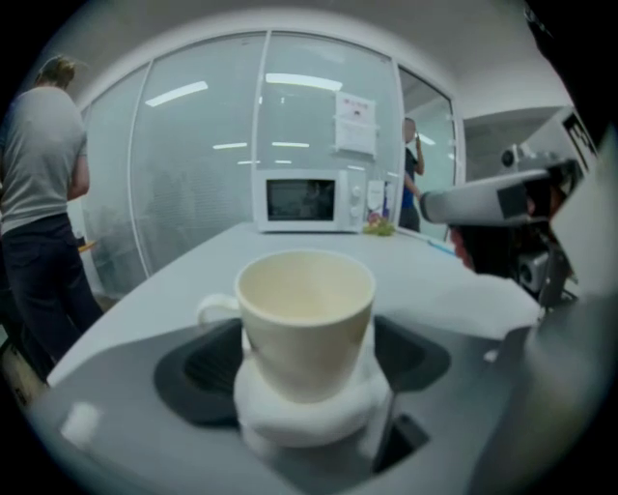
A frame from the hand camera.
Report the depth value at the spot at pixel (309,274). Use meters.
It's about 0.101 m away.
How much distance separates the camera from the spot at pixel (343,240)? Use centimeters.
49.9 cm or so.
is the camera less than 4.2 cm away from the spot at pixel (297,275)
no
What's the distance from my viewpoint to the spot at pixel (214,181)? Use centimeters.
77.8 cm, roughly.
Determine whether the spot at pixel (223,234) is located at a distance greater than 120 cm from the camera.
no
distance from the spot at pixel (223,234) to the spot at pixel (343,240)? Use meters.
Just about 0.490 m.
